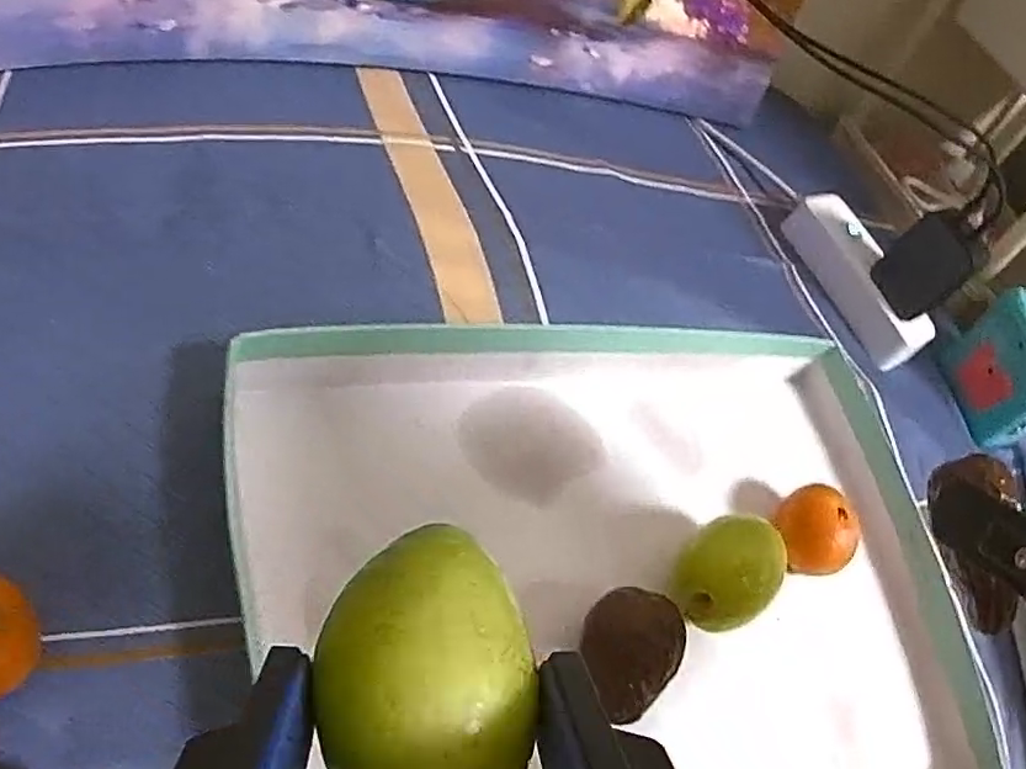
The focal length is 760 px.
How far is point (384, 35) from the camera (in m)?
0.366
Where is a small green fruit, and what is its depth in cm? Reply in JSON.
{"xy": [729, 569], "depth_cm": 23.9}
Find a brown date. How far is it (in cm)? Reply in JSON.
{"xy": [632, 653], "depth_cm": 22.1}
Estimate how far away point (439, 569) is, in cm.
11.2
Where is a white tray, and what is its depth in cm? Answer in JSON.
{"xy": [872, 463], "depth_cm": 31.7}
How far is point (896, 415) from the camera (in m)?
0.367
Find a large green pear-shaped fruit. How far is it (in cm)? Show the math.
Location: (423, 650)
Opposite edges: (311, 681), (536, 673)
Size in pixels = √((536 - 311)² + (681 - 673)²) = 225 px
Actual size ≈ 3.3 cm
Depth = focal length × actual size / size in pixels = 760 × 3.3 / 225 = 11.1 cm
